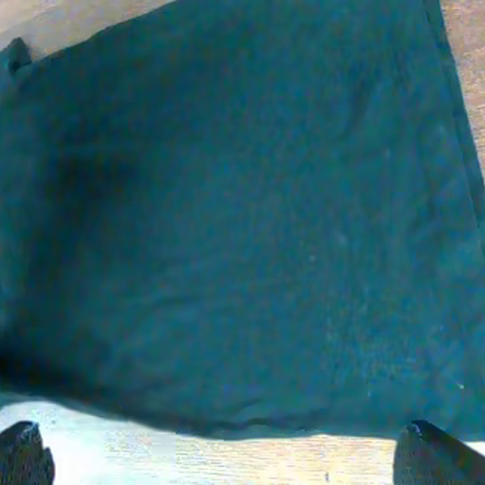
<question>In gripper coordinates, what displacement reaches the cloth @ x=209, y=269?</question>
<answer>1.0cm to the left, 9.3cm down, 28.6cm forward</answer>
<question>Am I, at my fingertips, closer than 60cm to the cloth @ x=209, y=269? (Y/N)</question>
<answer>Y</answer>
